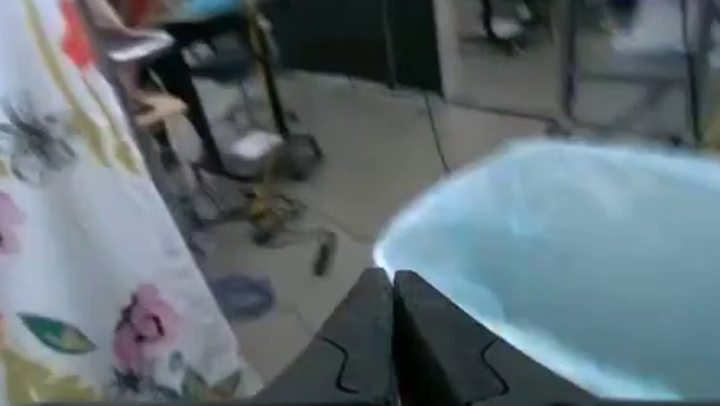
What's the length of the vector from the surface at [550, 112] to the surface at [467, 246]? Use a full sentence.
The surface at [550, 112] and the surface at [467, 246] sit about 2.85 metres from each other.

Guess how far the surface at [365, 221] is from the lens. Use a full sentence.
Seen from the camera, the surface at [365, 221] lies at a depth of 2.45 metres.

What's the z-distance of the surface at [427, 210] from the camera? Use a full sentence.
The distance from the camera to the surface at [427, 210] is 0.32 metres.

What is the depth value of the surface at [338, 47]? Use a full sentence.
The image puts the surface at [338, 47] at a depth of 3.89 metres.

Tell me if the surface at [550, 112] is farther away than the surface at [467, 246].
Yep.

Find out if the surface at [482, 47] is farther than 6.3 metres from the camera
Nope.

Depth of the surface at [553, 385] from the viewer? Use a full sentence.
Seen from the camera, the surface at [553, 385] lies at a depth of 0.06 metres.

